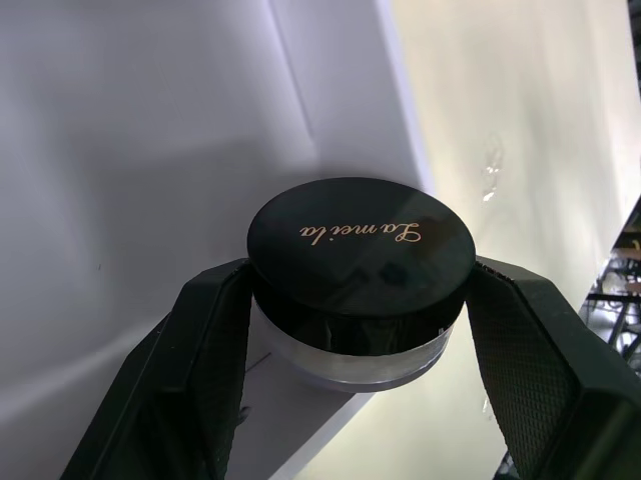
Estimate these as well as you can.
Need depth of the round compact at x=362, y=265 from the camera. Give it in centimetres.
About 8.2 centimetres.
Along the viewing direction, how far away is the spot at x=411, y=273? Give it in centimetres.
About 8.0 centimetres.
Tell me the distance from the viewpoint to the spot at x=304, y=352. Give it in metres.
That's 0.081 metres.
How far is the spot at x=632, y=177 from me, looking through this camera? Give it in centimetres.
54.9 centimetres or so.
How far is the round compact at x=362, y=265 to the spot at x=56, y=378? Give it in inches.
Just about 3.5 inches.
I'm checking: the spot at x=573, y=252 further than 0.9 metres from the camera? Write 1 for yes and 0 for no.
0
